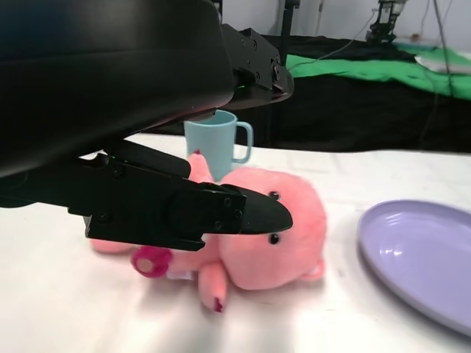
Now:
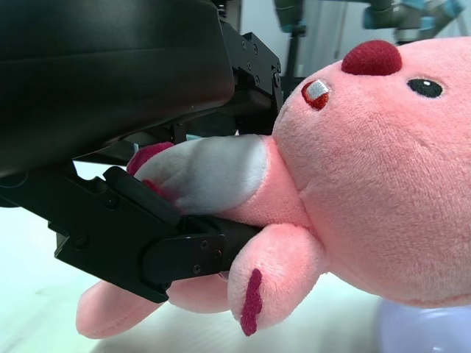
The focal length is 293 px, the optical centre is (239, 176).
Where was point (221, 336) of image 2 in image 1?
hidden
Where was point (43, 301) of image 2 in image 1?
hidden
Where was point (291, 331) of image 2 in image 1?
hidden
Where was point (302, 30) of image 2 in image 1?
[296, 2]
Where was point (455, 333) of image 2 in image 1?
[405, 234]
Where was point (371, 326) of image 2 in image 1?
[356, 234]
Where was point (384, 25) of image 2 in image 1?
out of view
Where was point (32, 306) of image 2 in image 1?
hidden
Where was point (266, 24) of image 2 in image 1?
out of view
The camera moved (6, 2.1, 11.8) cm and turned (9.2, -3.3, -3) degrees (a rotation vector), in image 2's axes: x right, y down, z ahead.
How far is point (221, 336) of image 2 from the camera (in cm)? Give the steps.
Same point in image 1: hidden, so can't triangulate
Depth by eye ≈ 21.7 cm
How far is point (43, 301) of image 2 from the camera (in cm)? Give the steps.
Same point in image 1: hidden, so can't triangulate
Depth by eye ≈ 23.0 cm
